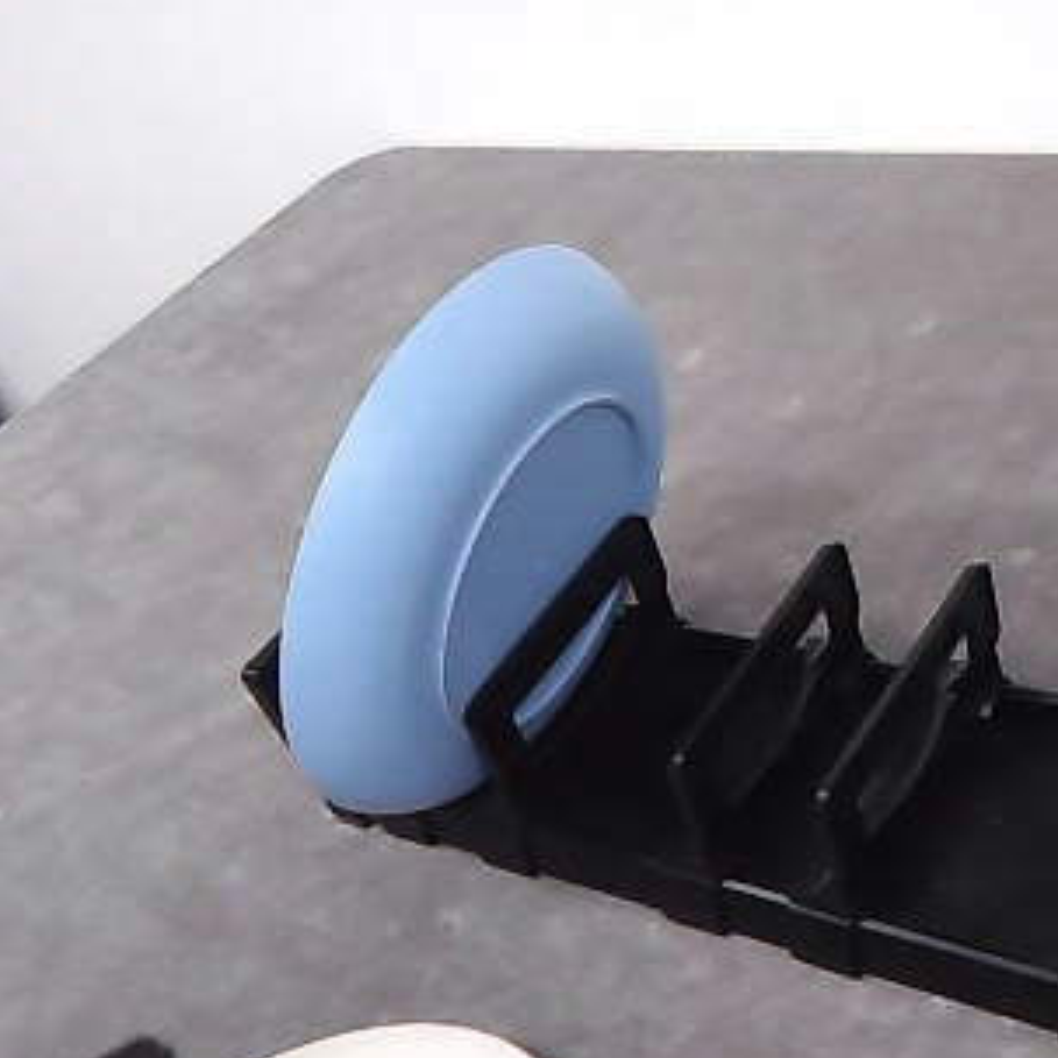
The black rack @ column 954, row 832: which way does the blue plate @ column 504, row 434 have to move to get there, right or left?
right
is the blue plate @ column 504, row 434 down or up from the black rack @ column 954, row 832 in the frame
up
